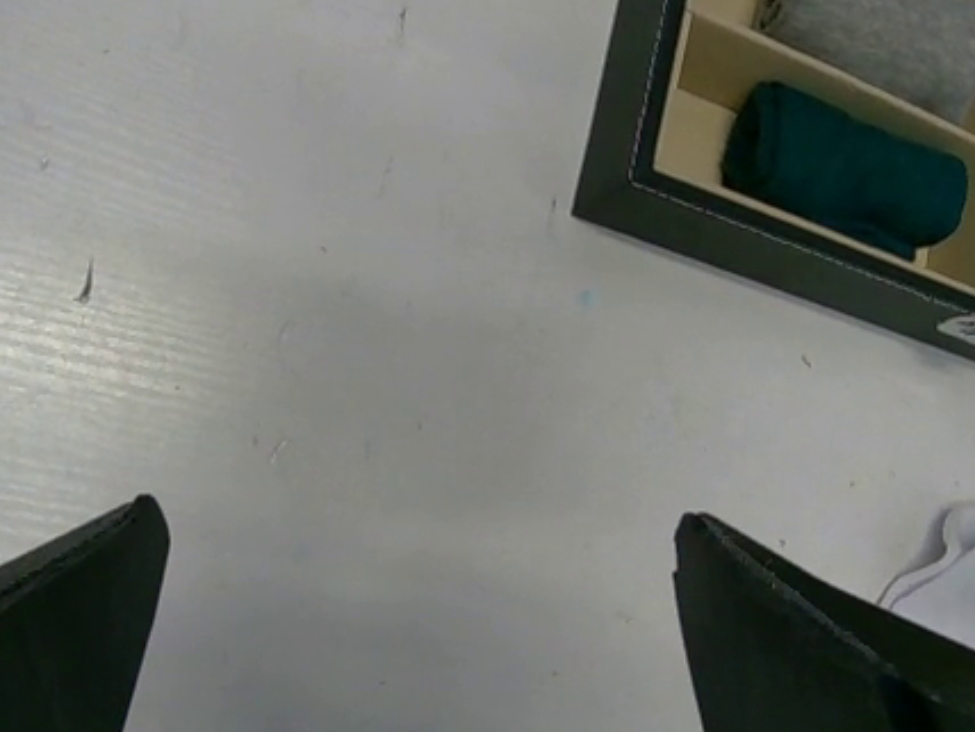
Question: Looking down the gripper's axis, how far ahead of the tips is the grey roll at (894, 30) in millimeters? Format: JSON
Answer: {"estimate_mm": 237}

Question: Looking at this frame, should the TCP go left to align with the teal roll at (889, 190)? Format: JSON
Answer: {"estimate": false}

Question: How far apart sideways are the gripper tips and the grey roll at (894, 30), and in what direction in millimeters? Format: JSON Use signs: + is right.
Answer: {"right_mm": 165}

Question: If the hand keeps moving straight where it points, how far until the fingertips are level with the teal roll at (889, 190) in millimeters? Format: JSON
Answer: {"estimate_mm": 196}

